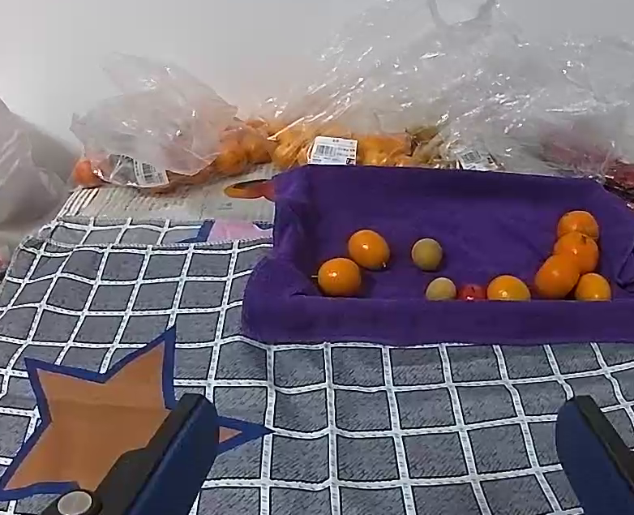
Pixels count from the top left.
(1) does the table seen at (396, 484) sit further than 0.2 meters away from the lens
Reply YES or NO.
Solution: YES.
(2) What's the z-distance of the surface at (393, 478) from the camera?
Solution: 0.273 meters.
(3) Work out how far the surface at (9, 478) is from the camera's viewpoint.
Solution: 0.263 meters.
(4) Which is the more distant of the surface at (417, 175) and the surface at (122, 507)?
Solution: The surface at (417, 175).
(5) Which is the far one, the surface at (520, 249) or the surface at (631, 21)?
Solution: The surface at (631, 21).
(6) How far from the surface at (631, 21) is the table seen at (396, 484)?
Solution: 0.646 meters.
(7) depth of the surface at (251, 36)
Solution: 0.578 meters.
